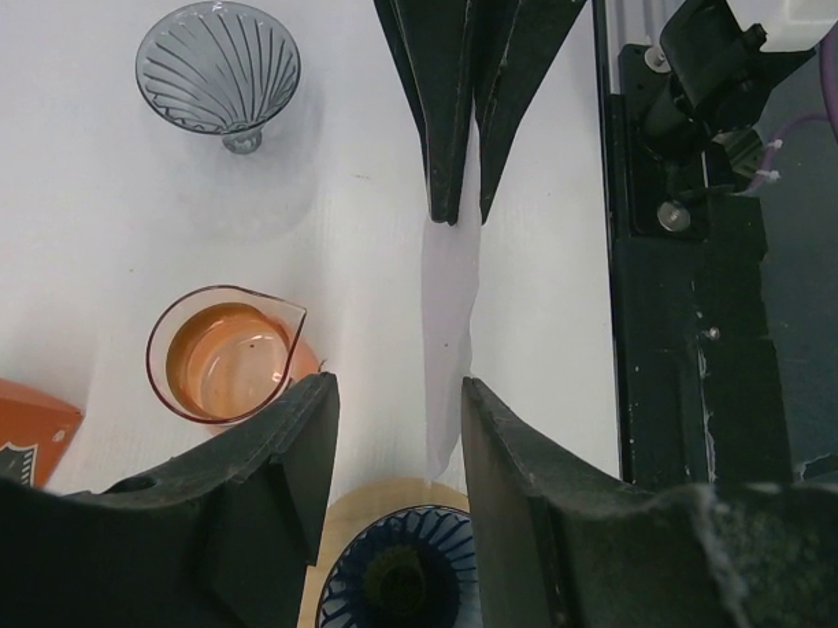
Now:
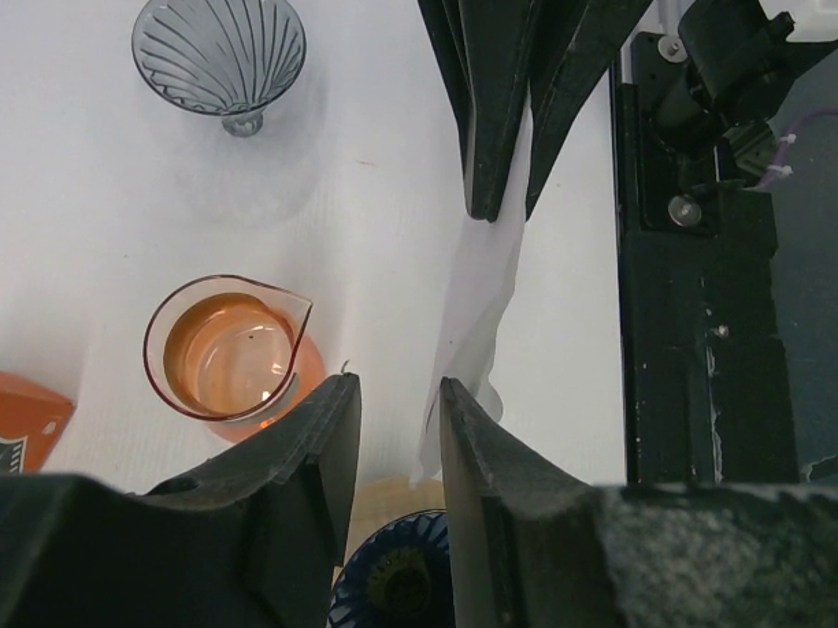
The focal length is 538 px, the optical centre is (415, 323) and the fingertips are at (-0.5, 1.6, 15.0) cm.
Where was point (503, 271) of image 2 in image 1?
[468, 273]
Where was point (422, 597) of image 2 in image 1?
[417, 594]
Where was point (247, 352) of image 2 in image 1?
[248, 360]
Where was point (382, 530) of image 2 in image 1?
[372, 526]
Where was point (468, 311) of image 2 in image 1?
[440, 310]
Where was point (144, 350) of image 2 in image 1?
[147, 360]
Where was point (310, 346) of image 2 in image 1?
[307, 353]
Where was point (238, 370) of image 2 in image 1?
[240, 377]
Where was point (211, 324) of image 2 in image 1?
[212, 334]
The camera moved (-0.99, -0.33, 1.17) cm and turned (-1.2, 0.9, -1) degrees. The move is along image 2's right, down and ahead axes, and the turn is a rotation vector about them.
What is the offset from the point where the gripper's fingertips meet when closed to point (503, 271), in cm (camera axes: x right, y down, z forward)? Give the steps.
Match in image 1: (468, 273)
Lens distortion: small
Without the rotation = (468, 273) rotated by (1.2, -0.9, 1) degrees = (461, 263)
Shift in x = 461 - 503 = -42 px
Pixels from centre = 461 - 415 = 46 px
Depth = (focal length * move right - pixels from centre * move ahead) / shift = (538 * (-0.99) - 46 * 1.17) / (-42) = (-532.62 - 53.82) / (-42) = -586.44 / (-42) = 14.0 cm
Right of the camera = (x - centre x) * depth / focal length = (503 - 415) * 14.0 / 538 = 2.3 cm
Down from the camera = (y - centre y) * depth / focal length = (271 - 323) * 14.0 / 538 = -1.4 cm
Offset = (right, down, depth) - fingertips = (2.3, -1.4, 14.0) - (-0.5, 1.6, 15.0) = (2.8, -3.0, -1.0) cm
Is that point where the fingertips would close? no
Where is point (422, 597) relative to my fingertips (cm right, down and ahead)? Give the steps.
Match in image 1: (417, 594)
Lens distortion: small
Without the rotation = (417, 594) rotated by (1.2, -0.9, 1) degrees = (404, 580)
Shift in x = 404 - 422 = -18 px
Pixels from centre = 404 - 415 = -11 px
Depth = (focal length * move right - pixels from centre * move ahead) / shift = (538 * (-0.99) - (-11) * 1.17) / (-18) = (-532.62 - (-12.87)) / (-18) = -519.75 / (-18) = 28.9 cm
Right of the camera = (x - centre x) * depth / focal length = (422 - 415) * 28.9 / 538 = 0.4 cm
Down from the camera = (y - centre y) * depth / focal length = (597 - 323) * 28.9 / 538 = 14.7 cm
Offset = (right, down, depth) - fingertips = (0.4, 14.7, 28.9) - (-0.5, 1.6, 15.0) = (0.9, 13.1, 13.9) cm
Is that point where the fingertips would close? no
